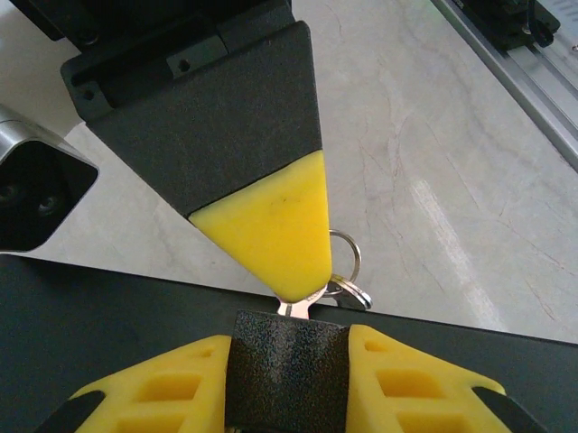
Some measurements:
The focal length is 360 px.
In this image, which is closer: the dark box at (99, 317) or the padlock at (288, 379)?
the padlock
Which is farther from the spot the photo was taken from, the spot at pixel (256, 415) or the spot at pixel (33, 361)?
the spot at pixel (33, 361)
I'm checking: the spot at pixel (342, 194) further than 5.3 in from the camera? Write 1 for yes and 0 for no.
1
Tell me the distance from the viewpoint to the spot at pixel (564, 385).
3.6 in
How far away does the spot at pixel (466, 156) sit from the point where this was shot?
12.8 in
